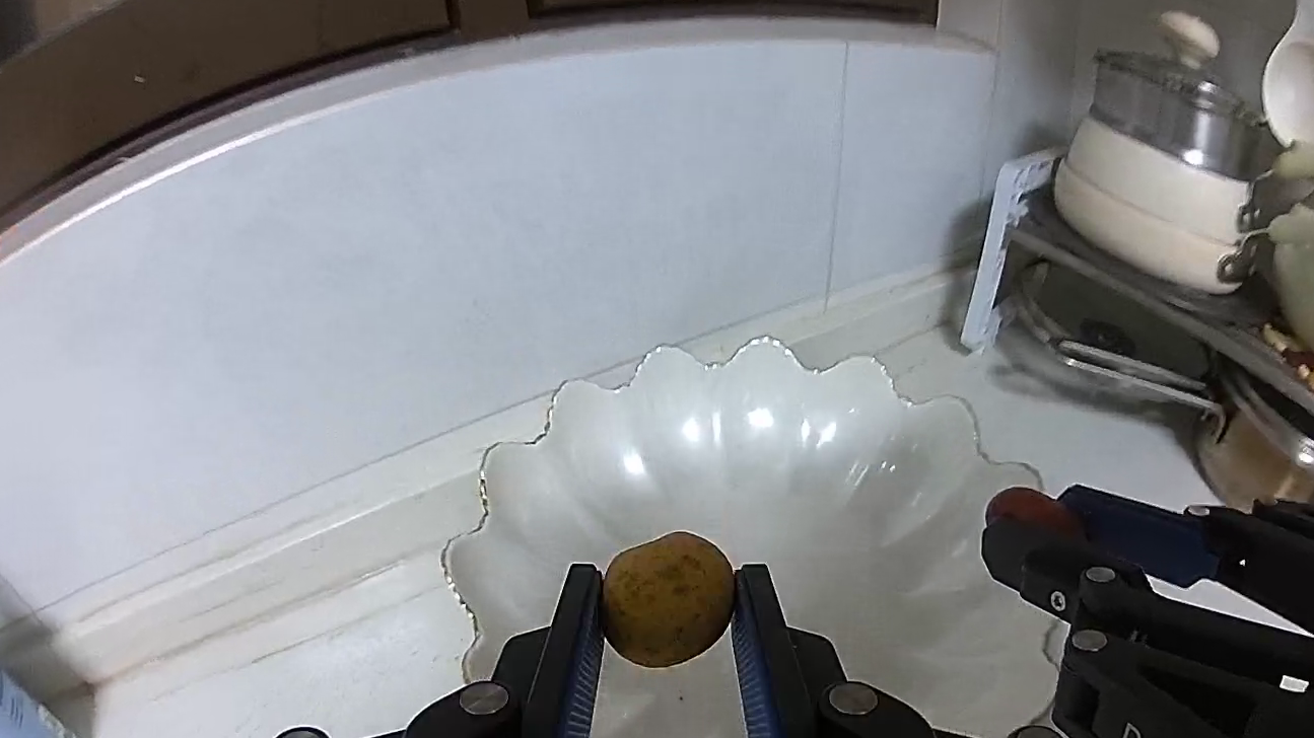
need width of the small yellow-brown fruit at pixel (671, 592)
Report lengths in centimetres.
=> The small yellow-brown fruit at pixel (671, 592) measures 2.4 cm across.
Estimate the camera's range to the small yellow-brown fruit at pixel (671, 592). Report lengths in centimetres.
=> The depth of the small yellow-brown fruit at pixel (671, 592) is 10.8 cm.
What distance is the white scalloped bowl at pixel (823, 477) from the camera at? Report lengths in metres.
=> From the lens, the white scalloped bowl at pixel (823, 477) is about 0.364 m away.
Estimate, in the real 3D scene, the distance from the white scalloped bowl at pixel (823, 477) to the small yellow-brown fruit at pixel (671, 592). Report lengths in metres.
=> Straight-line distance, the white scalloped bowl at pixel (823, 477) to the small yellow-brown fruit at pixel (671, 592): 0.272 m.
